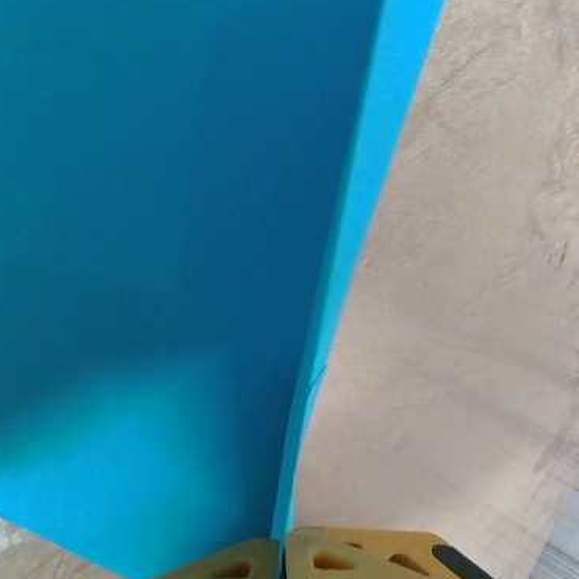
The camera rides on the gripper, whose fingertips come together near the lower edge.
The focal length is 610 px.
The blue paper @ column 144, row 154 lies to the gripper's left.
